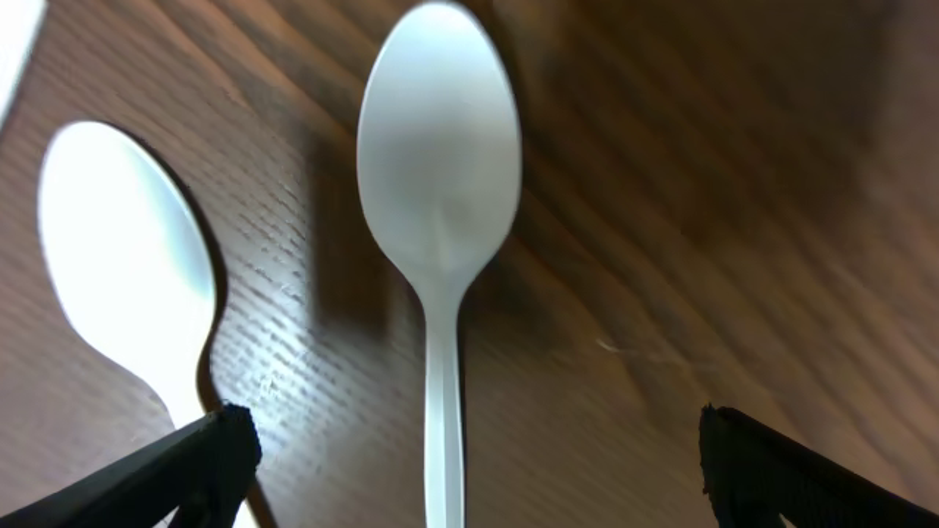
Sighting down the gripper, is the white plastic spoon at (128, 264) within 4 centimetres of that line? No
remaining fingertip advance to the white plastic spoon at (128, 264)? It's 3.5 centimetres.
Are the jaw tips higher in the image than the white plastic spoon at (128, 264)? No.
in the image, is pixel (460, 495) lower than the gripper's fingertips Yes.
